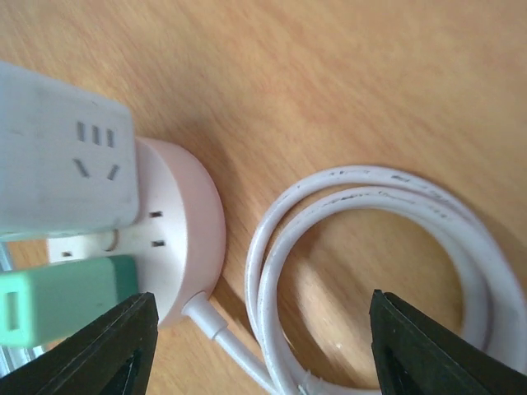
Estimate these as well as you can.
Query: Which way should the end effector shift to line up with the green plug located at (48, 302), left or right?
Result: left
